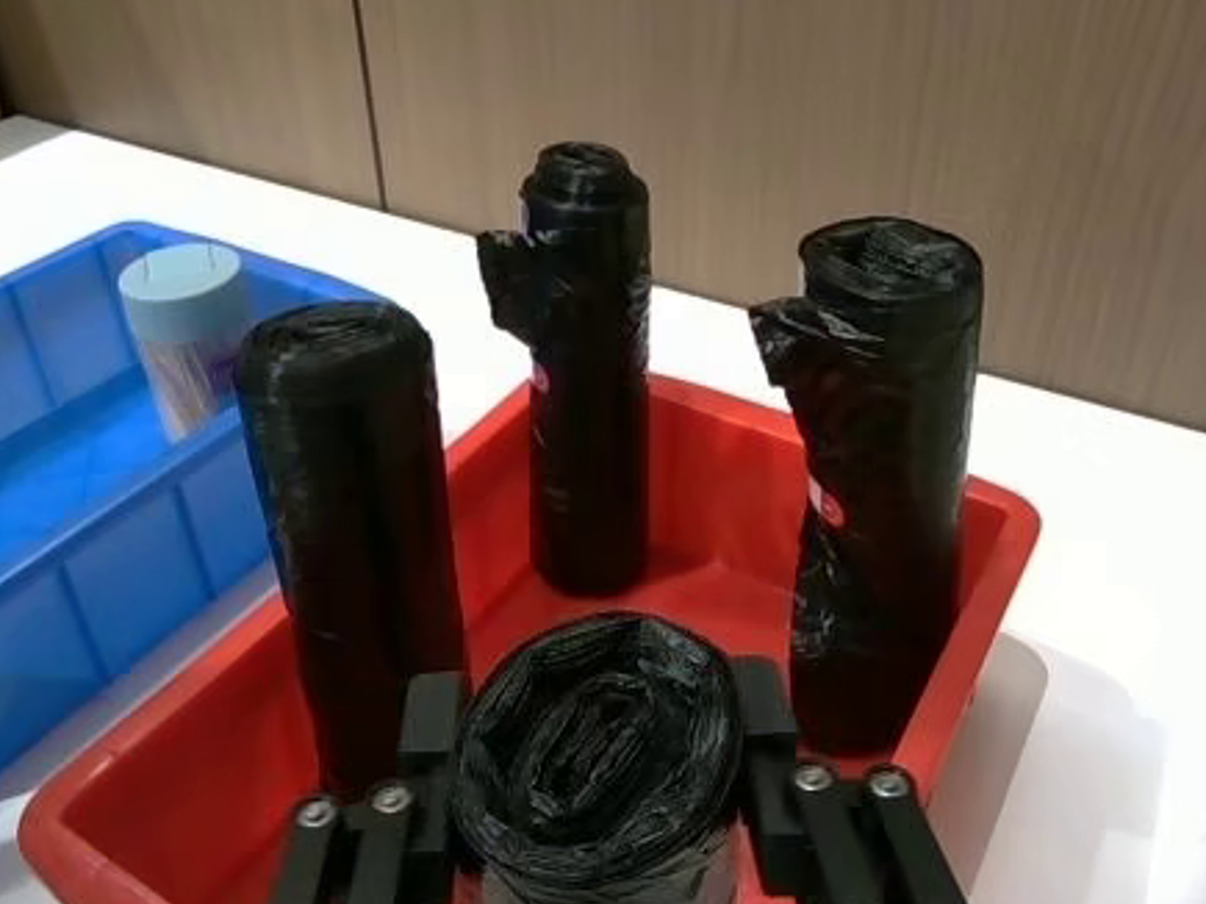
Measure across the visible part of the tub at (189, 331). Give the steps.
Physical span: about 4.7 cm
Edges: (140, 353), (253, 316)
Span in the image = sqrt((253 - 140)^2 + (353 - 316)^2) = 119 px
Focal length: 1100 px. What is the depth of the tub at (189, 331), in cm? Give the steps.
Depth = focal length * physical span / span in the image = 1100 * 4.7 / 119 = 43.4 cm
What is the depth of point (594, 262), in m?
0.33
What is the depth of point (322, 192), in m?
0.71
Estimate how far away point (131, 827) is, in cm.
27.1
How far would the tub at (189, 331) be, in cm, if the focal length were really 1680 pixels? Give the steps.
Depth = focal length * physical span / span in the image = 1680 * 4.7 / 119 = 66.4 cm
